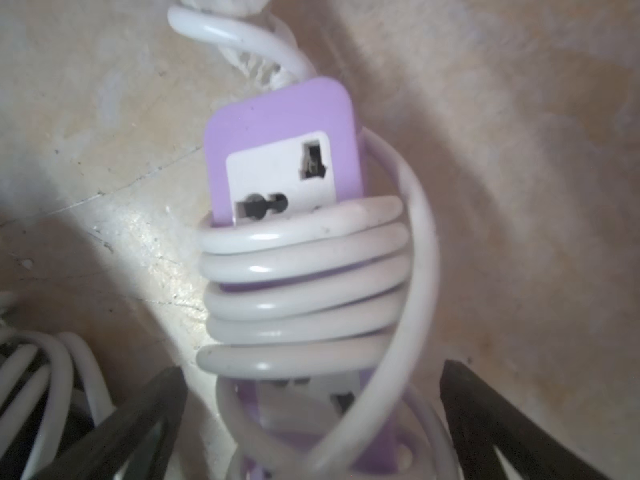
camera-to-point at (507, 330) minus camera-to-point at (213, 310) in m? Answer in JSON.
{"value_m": 0.054}
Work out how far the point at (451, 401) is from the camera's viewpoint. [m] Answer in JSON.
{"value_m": 0.094}
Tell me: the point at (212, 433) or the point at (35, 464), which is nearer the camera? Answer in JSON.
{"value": "point at (35, 464)"}
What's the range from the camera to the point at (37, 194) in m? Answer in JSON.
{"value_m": 0.134}
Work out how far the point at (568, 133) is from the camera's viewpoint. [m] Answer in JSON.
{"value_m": 0.120}
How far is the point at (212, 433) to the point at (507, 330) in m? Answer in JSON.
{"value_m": 0.154}
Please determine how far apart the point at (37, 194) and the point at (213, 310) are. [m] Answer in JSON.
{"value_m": 0.138}
